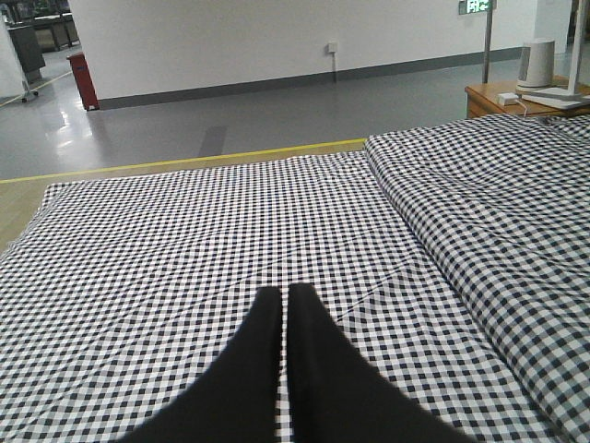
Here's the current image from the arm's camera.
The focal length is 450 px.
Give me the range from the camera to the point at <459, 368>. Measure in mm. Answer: 652 mm
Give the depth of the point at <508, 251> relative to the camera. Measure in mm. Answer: 766 mm
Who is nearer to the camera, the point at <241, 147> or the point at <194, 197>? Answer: the point at <194, 197>
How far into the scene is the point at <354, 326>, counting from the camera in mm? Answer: 760 mm
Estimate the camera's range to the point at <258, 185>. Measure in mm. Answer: 1342 mm
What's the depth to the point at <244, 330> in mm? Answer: 90 mm
